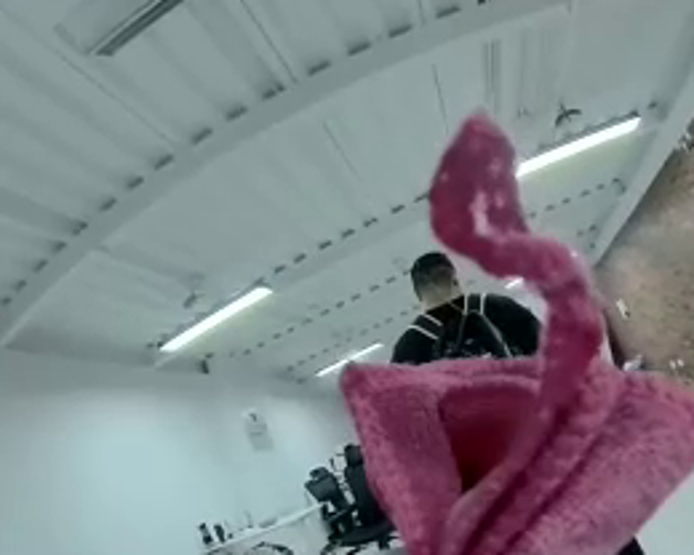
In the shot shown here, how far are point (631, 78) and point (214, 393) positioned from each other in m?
5.500

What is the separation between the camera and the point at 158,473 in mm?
3606

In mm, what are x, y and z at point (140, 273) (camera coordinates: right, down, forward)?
(-1587, -64, 3115)

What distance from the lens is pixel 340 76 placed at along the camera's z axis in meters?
2.145

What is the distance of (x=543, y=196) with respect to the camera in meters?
4.274

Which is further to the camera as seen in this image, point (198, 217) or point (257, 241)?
point (257, 241)

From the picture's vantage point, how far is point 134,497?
3230 mm

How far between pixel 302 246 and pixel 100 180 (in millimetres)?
1816

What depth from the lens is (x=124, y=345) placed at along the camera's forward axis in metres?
4.079

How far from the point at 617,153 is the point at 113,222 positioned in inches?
182.39

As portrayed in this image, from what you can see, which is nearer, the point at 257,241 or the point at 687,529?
the point at 687,529

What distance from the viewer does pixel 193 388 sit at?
4724 millimetres

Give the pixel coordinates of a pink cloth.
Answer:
(519,470)

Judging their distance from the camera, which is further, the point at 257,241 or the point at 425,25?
the point at 257,241

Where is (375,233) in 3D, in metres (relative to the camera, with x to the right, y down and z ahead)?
(0.249, -0.410, 3.776)

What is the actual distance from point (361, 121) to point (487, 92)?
89.1 centimetres

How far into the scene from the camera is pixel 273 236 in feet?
11.427

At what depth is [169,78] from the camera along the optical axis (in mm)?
1959
